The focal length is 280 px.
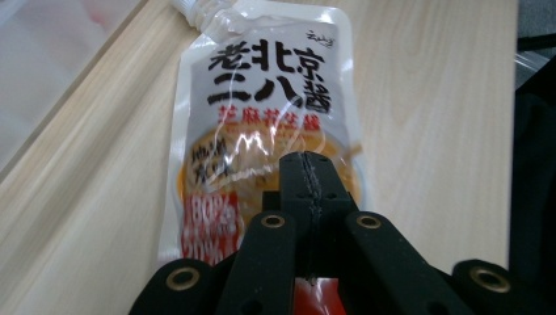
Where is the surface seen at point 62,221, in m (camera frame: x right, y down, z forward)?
(-0.085, 0.025, 0.111)

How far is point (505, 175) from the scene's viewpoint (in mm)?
155

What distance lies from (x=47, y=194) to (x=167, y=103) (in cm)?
6.2

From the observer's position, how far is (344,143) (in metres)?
0.12

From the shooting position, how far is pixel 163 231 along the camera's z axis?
116 millimetres

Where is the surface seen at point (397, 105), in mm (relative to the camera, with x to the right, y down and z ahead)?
(68, -29, 159)

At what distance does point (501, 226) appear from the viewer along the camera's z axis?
0.14 m

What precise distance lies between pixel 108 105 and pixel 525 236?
0.27 metres

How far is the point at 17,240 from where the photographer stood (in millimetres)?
106

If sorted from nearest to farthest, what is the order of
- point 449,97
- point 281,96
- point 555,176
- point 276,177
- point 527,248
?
point 276,177 → point 281,96 → point 449,97 → point 527,248 → point 555,176

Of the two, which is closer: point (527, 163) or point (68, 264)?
point (68, 264)

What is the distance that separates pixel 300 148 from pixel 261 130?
1.8 centimetres

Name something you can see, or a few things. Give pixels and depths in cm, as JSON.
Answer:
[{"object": "sauce pouch", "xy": [262, 104], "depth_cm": 12.1}]

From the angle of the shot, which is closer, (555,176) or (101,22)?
(101,22)

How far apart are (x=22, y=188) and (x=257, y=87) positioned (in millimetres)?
103

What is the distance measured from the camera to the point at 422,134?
0.508ft

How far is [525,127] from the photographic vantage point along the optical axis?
0.827 ft

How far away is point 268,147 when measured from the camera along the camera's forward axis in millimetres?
113
